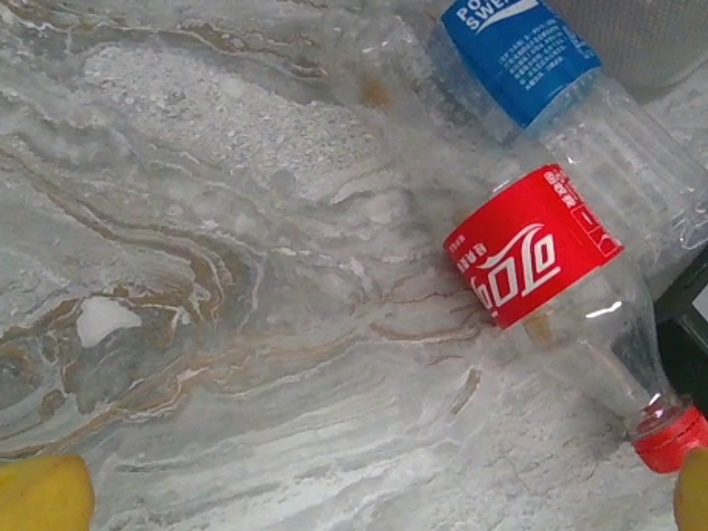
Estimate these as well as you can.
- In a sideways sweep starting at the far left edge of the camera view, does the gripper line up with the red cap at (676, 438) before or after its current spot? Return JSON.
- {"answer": "after"}
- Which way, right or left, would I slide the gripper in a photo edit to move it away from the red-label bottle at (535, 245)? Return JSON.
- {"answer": "left"}
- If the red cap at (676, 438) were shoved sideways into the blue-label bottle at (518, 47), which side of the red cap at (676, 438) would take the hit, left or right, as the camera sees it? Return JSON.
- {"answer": "left"}
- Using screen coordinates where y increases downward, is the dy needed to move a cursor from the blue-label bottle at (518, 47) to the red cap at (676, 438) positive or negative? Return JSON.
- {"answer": "positive"}
